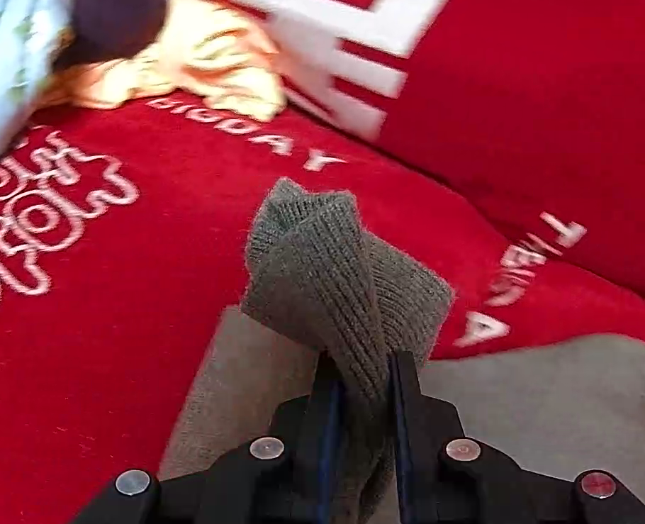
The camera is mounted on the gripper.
- need distance the grey knit garment seen at (341, 278) to the point at (631, 407)
(Unit: m) Round it.
= 0.24
- depth from camera for the grey knit garment seen at (341, 278)
(Unit: m) Round it.
= 0.11
- Can you tell how far the point at (402, 359) is from the camera, in m? Round it.
= 0.11
- i need the depth for the point at (64, 104)
(Unit: m) Round it.
= 0.37
- Which one is closer to the lens, the point at (32, 486) or the point at (66, 62), in this image?
= point at (32, 486)
- Depth reading at the point at (631, 407), in m? Round it.
= 0.22
- what depth is the point at (354, 335) at
(Unit: m) Round it.
= 0.11
- Give an estimate of the distance between the point at (402, 359) and the point at (66, 62). (Unit: m) Round it.
= 0.42
